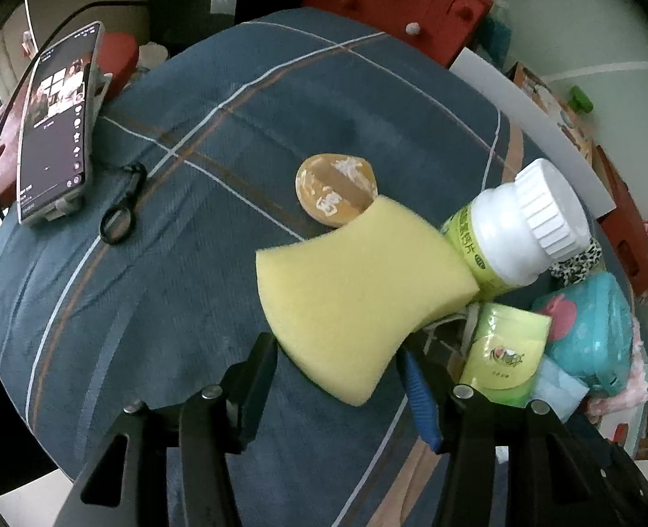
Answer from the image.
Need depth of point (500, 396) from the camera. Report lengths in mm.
That's 121 millimeters.

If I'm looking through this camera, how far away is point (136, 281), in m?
I'd estimate 0.122 meters.

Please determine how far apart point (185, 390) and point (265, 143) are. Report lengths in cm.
Close to 15.1 centimeters.

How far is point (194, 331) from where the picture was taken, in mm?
Roughly 125 millimeters from the viewpoint.

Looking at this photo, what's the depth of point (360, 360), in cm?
Roughly 10.1 centimeters.

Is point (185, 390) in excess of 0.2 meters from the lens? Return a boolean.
false

